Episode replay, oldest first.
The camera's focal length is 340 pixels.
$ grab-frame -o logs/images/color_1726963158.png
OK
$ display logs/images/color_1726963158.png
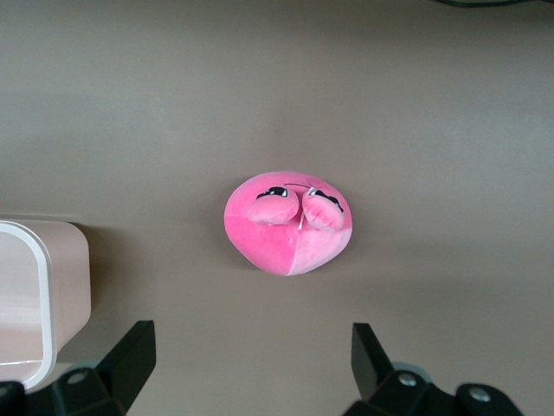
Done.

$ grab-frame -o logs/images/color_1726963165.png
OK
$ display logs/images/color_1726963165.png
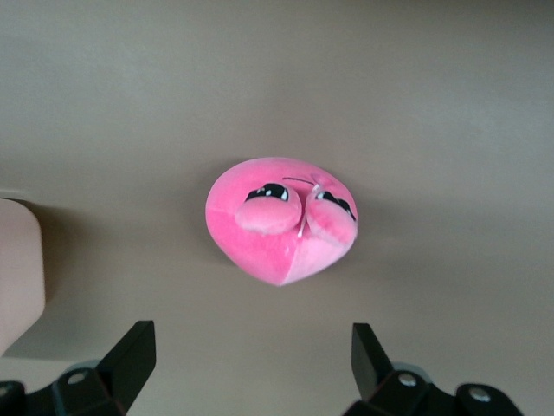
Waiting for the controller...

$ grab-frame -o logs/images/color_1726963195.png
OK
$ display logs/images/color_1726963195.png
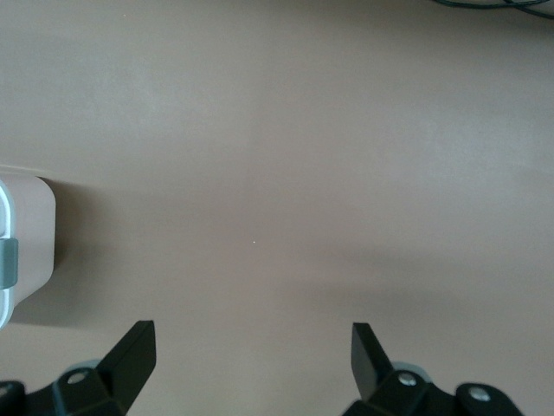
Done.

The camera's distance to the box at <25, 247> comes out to 46.2 cm.
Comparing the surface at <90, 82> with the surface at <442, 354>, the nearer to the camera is the surface at <90, 82>.
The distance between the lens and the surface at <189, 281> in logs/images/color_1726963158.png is 57.6 cm.
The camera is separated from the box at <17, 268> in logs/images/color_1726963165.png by 41.4 cm.
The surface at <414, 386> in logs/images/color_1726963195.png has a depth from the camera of 10.3 cm.
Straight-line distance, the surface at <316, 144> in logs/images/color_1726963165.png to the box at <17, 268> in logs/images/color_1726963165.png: 41.3 cm.
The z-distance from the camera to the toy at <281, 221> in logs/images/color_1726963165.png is 28.1 cm.
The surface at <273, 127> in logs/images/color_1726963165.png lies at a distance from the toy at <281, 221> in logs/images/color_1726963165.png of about 20.7 cm.
